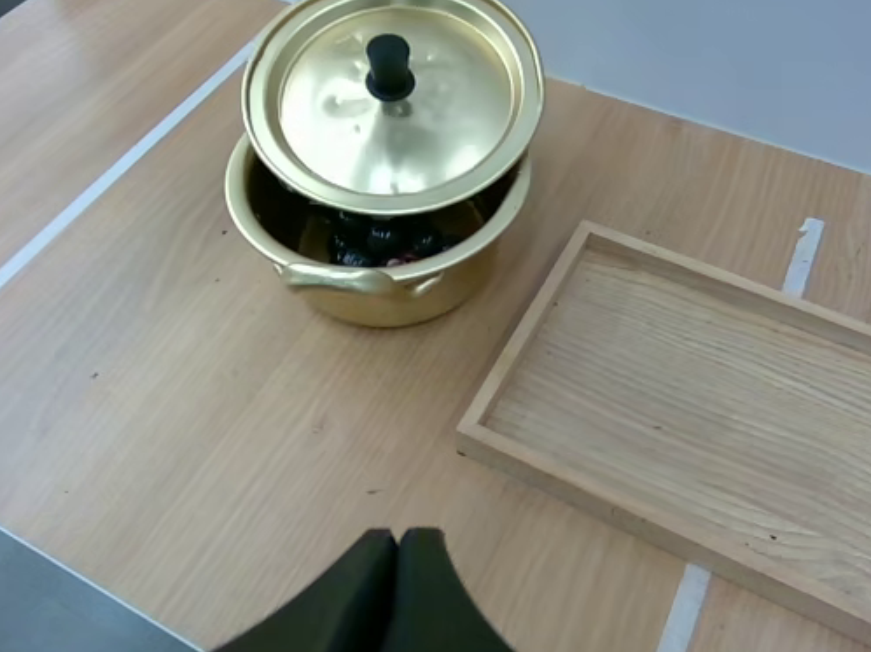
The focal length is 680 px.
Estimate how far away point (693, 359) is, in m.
0.38
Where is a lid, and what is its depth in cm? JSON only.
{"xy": [390, 91], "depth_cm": 36.2}
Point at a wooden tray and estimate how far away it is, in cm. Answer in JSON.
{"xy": [754, 411], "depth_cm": 35.8}
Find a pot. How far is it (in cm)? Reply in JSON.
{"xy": [378, 284], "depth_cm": 32.3}
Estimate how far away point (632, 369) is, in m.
0.37
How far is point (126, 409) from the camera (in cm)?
37.4
